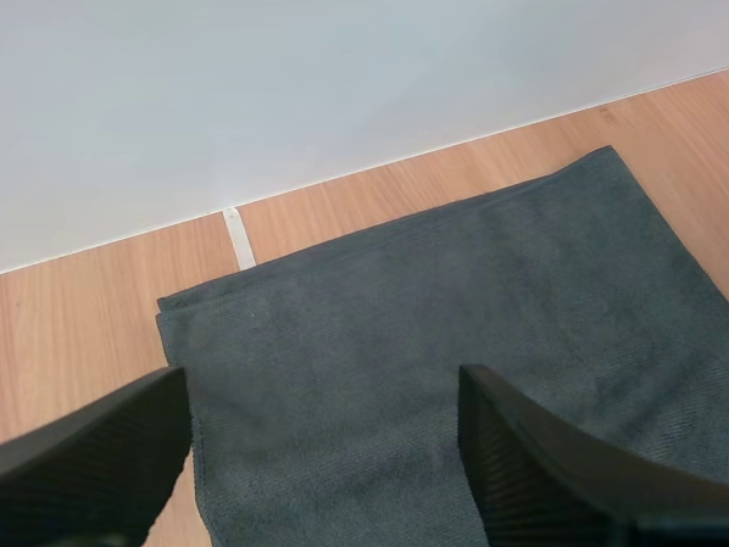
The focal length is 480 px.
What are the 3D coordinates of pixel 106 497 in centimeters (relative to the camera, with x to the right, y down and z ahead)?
(-4.7, 4.1, 8.7)

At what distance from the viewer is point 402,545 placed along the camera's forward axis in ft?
0.912

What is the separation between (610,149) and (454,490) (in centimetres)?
29.1

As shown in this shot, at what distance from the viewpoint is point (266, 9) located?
0.735ft

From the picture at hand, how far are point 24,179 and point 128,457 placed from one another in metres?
0.245

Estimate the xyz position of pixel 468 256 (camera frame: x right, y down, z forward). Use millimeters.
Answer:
(77, -13, 349)

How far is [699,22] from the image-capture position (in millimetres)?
356

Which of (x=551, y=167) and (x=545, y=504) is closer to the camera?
(x=545, y=504)

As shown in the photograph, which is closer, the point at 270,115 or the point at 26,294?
the point at 270,115

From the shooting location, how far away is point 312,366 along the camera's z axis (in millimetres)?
316

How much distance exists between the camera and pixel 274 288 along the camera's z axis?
33.6 centimetres

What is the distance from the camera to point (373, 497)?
0.287 metres

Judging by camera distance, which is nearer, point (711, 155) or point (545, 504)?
point (545, 504)

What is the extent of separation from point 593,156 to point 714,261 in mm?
123

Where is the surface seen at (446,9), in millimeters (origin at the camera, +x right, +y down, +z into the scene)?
(46, -149, 261)

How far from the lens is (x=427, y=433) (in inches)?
11.87

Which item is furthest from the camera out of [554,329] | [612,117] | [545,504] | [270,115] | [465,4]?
[612,117]

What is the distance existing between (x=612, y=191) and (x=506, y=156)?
0.088 metres

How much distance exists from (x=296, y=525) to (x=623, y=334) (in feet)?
0.821

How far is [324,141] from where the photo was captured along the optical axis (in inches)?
13.10

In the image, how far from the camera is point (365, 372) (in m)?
0.315

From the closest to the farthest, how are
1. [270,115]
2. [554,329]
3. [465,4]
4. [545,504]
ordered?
[545,504] < [465,4] < [270,115] < [554,329]

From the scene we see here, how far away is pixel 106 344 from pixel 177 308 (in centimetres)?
5.1
